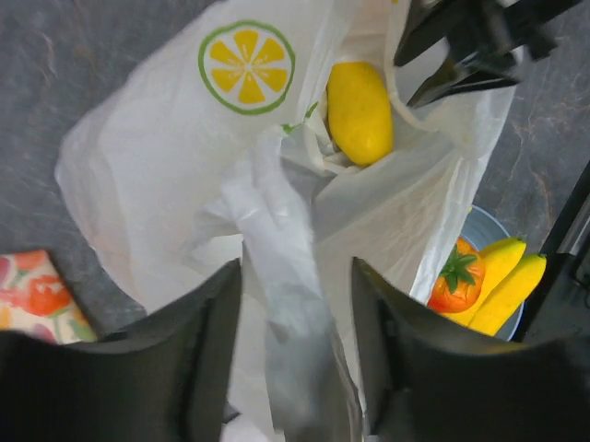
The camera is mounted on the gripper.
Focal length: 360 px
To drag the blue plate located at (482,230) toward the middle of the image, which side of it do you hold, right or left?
left
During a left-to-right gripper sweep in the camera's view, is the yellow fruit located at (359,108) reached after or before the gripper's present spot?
after
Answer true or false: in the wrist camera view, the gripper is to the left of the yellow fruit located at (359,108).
true
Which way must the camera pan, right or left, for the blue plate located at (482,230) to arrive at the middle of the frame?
right
